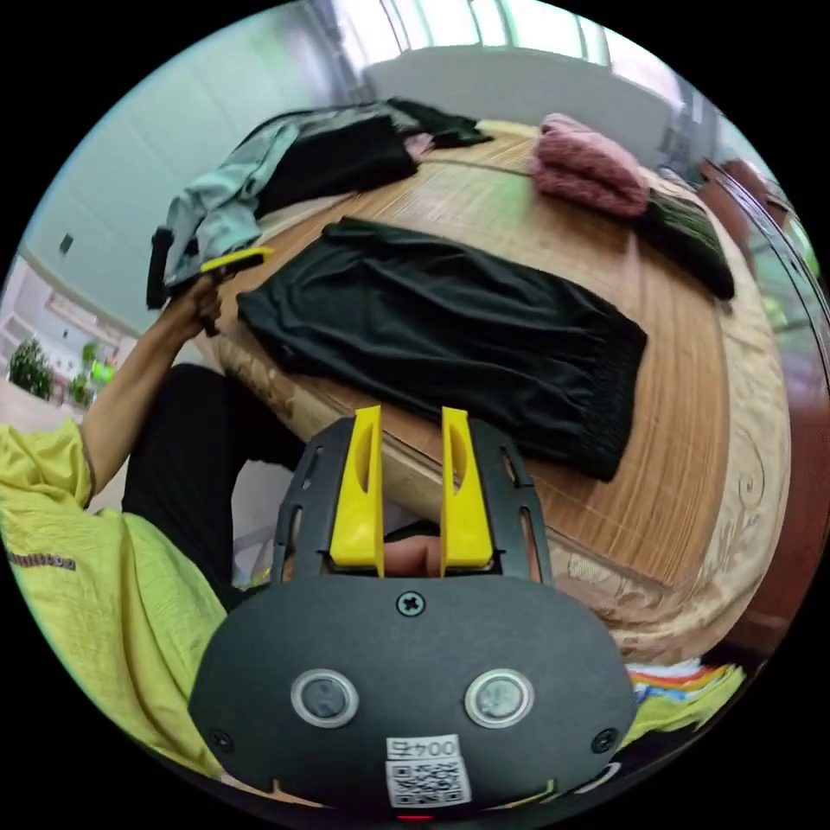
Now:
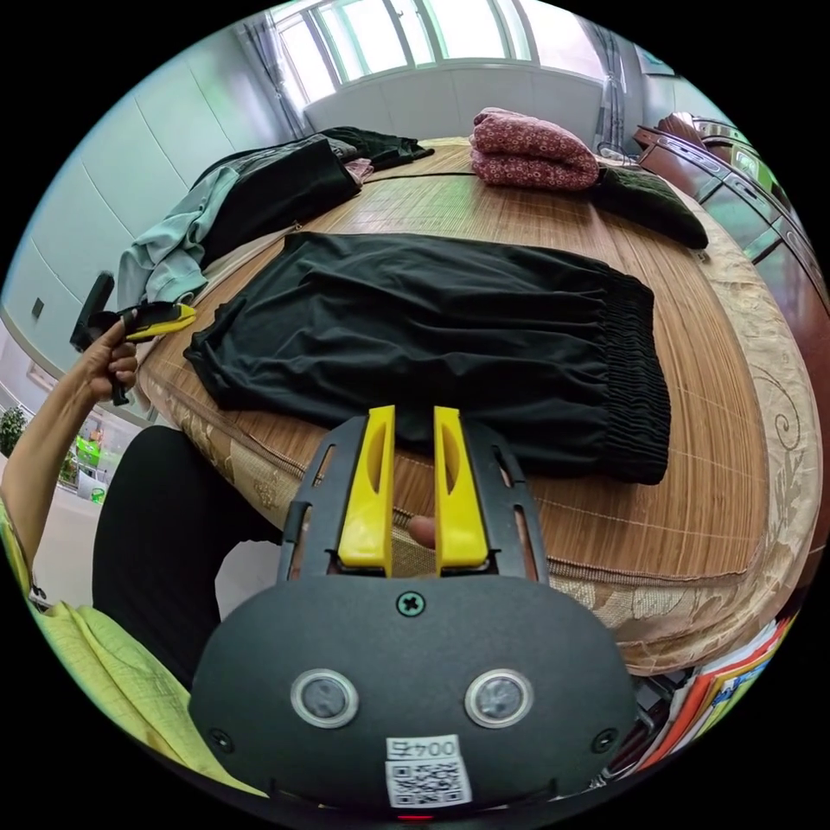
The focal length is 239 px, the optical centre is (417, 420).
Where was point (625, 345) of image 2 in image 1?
[612, 379]
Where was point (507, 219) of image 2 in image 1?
[550, 235]
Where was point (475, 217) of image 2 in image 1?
[523, 228]
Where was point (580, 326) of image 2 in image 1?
[578, 357]
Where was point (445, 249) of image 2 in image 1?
[493, 261]
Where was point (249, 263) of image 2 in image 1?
[304, 223]
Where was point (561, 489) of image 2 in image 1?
[533, 466]
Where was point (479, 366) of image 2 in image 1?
[497, 372]
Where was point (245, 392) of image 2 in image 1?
[314, 351]
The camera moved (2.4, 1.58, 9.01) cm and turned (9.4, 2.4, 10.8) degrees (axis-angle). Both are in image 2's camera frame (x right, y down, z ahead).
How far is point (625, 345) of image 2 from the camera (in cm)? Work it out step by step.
Match in image 1: (612, 379)
Lens distortion: too large to triangulate
Depth ≈ 15.9 cm
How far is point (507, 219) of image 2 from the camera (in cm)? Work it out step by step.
Match in image 1: (550, 235)
Lens distortion: too large to triangulate
Depth ≈ 32.5 cm
